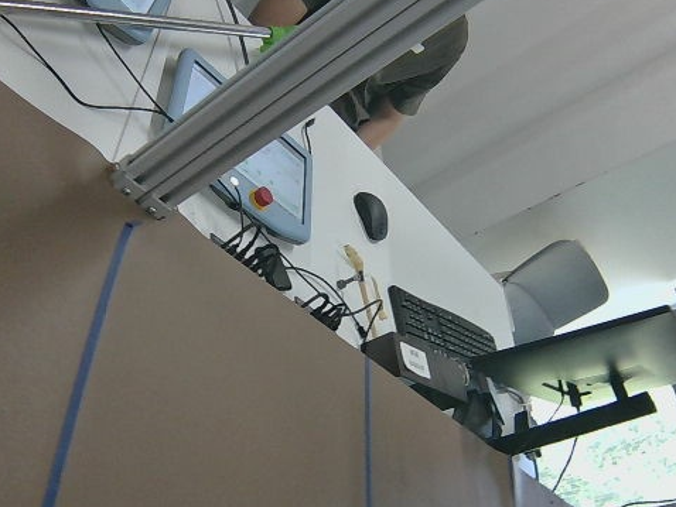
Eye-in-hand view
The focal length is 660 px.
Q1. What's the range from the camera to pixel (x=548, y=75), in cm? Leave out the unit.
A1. 253.3

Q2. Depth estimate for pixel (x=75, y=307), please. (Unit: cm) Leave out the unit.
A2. 55.5

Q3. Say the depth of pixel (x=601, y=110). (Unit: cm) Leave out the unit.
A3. 243.6

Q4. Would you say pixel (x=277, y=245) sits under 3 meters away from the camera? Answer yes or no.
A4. yes

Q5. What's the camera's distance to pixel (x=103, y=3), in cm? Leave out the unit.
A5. 89.5

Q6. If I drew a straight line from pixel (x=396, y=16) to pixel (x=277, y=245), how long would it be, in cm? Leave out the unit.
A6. 57.0

